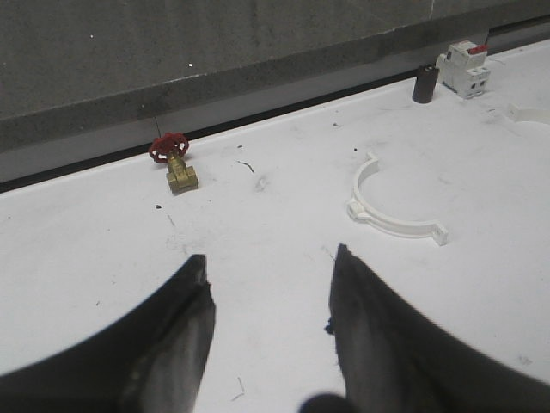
Depth comparison between the point at [348, 193] and the point at [82, 385]: which is farther? Answer in a sentence.
The point at [348, 193] is farther.
What's the distance to the point at [131, 316] from the camera position? Tell me briefly.
About 8.4 centimeters.
Tell me the distance between the camera and the point at [247, 287]. Tell me briefly.
41.6 centimeters, roughly.
Which is farther out, the point at [407, 84] or the point at [498, 342]? Answer in a sentence.
The more distant is the point at [407, 84].
What distance is the point at [180, 146] from the camera at? Answer in a sentence.
It's roughly 54.8 centimeters from the lens.
So how far is the point at [82, 385] from the point at [247, 287]? Tell me briefly.
Just about 36.1 centimeters.
